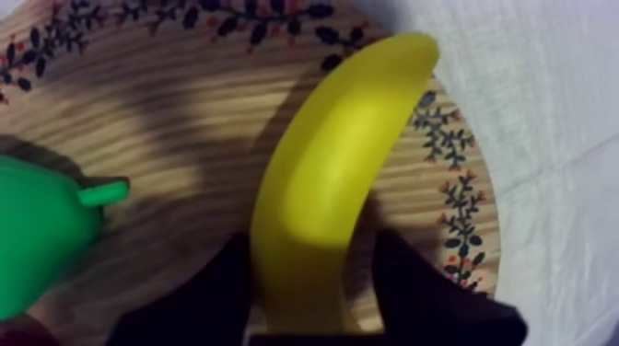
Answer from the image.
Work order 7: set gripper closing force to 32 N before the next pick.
1. The banana at (332, 184) is less than 10 in from camera, true?
yep
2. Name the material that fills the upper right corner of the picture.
It is a white cloth.
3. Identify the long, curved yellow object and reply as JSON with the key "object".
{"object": "banana"}
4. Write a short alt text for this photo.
A gripper reaches around a yellow banana on a round wood-grain surface with a leafy border, with a green pear-like object nearby.
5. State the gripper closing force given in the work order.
The work order gives a closing force of 32 N.
